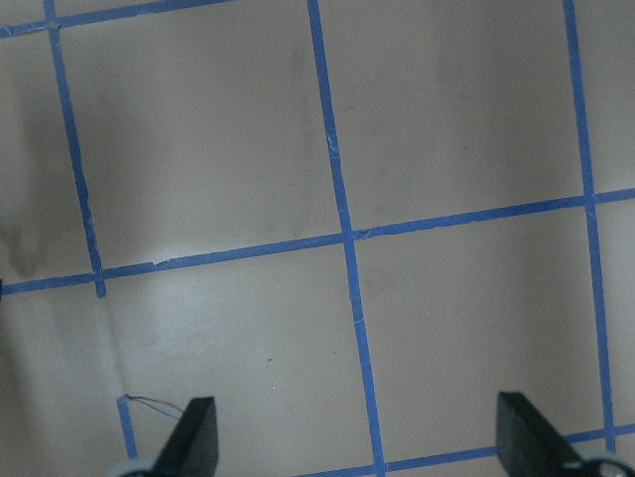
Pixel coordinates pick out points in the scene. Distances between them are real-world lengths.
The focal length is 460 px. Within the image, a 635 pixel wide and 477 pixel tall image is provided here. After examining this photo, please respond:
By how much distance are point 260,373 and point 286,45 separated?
0.318 metres

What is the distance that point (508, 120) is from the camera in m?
0.441

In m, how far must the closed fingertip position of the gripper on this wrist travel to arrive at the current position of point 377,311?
0.302

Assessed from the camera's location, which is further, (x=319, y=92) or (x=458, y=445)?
(x=458, y=445)

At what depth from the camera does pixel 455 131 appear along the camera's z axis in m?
0.442

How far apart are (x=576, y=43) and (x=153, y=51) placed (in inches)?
15.71

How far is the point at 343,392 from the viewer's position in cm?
46.6

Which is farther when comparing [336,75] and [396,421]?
[396,421]

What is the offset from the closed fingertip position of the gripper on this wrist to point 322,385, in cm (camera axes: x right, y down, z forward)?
(-0.8, 9.0, 30.5)

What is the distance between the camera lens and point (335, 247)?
17.78 inches

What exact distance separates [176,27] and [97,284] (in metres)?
0.257

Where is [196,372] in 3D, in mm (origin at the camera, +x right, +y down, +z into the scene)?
(-123, 134, 462)

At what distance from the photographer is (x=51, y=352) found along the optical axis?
0.458 metres

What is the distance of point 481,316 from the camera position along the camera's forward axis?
0.460 meters

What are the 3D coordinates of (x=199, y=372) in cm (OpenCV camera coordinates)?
(-12.0, 13.4, 46.2)

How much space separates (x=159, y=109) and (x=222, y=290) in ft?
0.599

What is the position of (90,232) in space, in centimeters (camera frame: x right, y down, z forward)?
(-22.1, -0.6, 44.7)

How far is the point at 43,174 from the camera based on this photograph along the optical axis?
0.440 m

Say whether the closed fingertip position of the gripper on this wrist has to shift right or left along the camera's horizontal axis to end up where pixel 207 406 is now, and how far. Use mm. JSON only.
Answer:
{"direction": "left", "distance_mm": 45}

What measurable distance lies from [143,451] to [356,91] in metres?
0.417

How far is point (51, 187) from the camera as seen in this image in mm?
442

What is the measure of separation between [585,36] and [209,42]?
35.4cm

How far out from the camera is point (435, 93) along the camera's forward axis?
1.437ft

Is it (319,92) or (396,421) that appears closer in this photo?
(319,92)

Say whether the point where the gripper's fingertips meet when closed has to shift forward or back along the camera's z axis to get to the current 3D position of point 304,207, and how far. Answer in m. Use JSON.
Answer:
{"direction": "forward", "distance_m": 0.287}
